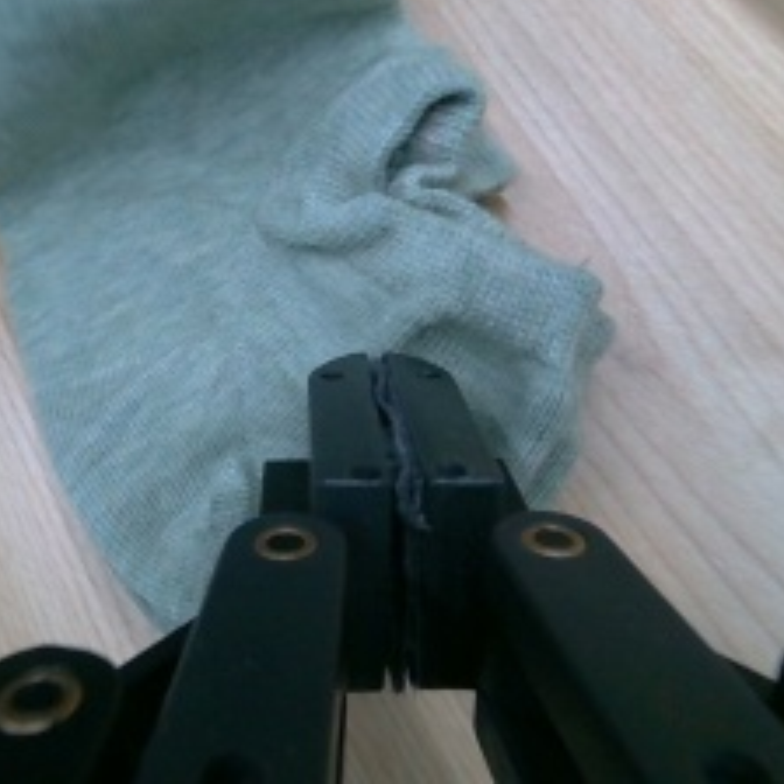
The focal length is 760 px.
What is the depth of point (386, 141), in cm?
10.2
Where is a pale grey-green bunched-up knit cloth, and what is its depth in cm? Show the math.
Position in the image: (190, 110)
Endpoints: (10, 300), (480, 98)
Size in the image = sqrt((480 - 10)**2 + (300 - 98)**2) = 512 px
Real size ~ 7.9 cm
Distance = focal length * real size / size in the image = 760 * 7.9 / 512 = 11.7 cm
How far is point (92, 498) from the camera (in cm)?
10.1
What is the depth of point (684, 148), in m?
0.122
